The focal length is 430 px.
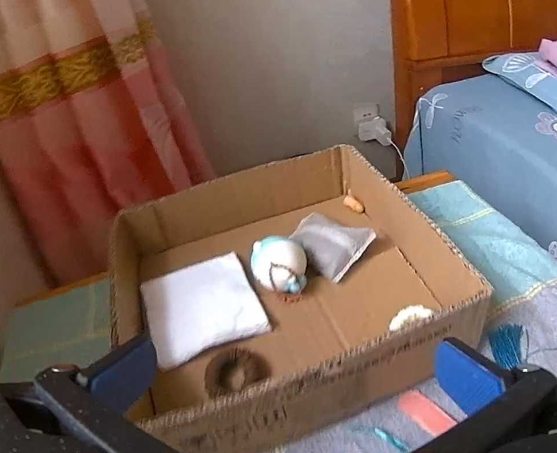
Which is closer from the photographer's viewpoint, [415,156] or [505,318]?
[505,318]

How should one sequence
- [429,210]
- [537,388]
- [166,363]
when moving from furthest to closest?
[429,210]
[166,363]
[537,388]

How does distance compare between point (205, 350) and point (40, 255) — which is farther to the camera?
point (40, 255)

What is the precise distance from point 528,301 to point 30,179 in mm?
685

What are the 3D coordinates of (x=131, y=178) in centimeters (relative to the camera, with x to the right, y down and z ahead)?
(-24.5, -8.0, 68.2)

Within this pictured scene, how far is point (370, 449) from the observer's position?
26.0cm

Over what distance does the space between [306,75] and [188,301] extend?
2.979 ft

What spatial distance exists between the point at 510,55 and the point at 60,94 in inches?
42.28

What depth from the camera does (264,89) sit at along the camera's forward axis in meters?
1.106

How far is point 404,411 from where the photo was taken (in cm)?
27.7

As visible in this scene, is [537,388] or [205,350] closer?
[537,388]

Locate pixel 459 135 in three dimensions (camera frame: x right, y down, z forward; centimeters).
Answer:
(41.8, -21.4, 91.6)

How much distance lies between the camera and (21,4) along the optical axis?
1.578ft

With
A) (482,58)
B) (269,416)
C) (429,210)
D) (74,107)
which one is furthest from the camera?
(482,58)

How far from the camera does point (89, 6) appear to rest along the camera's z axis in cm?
53.5

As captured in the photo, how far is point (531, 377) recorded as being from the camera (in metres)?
0.083

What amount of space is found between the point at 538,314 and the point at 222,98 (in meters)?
0.943

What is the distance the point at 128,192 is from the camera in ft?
2.246

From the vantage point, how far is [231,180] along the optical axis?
17.05 inches

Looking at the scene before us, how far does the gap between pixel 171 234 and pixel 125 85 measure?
0.319 metres

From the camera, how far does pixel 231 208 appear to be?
17.67 inches

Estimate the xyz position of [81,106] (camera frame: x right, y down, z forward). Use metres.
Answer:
(-0.300, -0.182, 0.586)

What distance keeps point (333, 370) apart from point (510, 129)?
0.804 m
